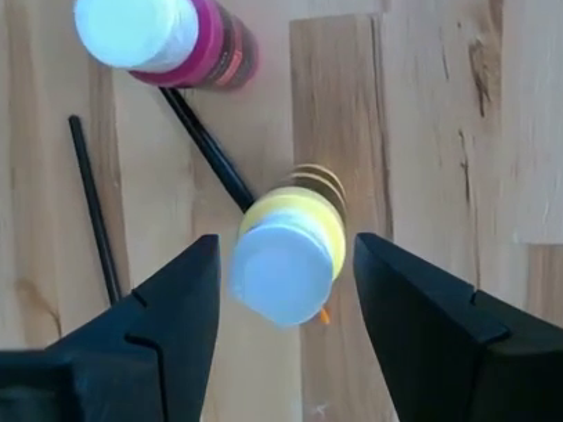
> From the camera's viewpoint, would 'go left of the pink bottle at pixel (158, 32)' be a good hint for finding the yellow paint bottle at pixel (288, 258)?
no
> Suppose the arm on whichever side of the frame is closer handles the white cap at pixel (134, 8). Is that the right-side arm?
no
> If the camera photo were rotated 360 degrees, which side of the pink bottle at pixel (158, 32) would the yellow paint bottle at pixel (288, 258) appear on: right or left?
right
